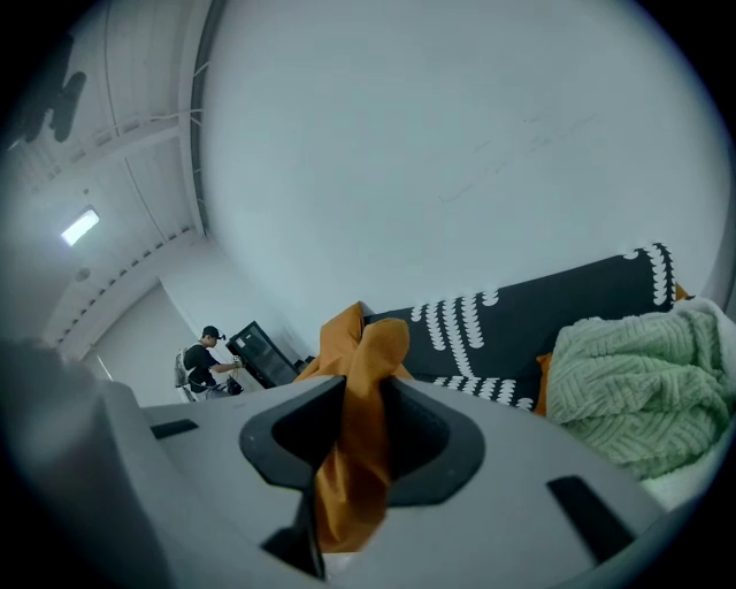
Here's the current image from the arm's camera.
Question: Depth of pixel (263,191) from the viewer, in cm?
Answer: 78.8 centimeters

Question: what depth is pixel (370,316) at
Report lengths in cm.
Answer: 85.0 centimeters

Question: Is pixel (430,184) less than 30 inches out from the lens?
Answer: yes

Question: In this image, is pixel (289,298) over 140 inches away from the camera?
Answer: no

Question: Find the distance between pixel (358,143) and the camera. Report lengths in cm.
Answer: 40.7 centimeters

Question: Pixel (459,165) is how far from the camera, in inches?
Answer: 12.5 inches

